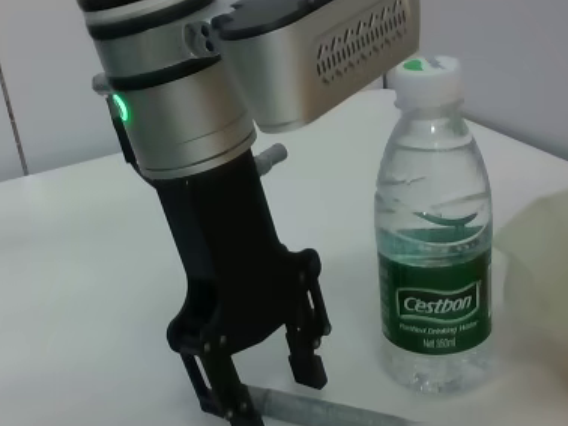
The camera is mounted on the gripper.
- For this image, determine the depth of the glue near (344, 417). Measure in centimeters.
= 47.7
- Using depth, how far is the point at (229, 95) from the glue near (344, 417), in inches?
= 7.4
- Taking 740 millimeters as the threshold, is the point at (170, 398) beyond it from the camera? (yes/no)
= no
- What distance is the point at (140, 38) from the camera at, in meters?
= 0.369
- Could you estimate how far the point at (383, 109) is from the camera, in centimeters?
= 96.4
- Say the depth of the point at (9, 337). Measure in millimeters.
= 607
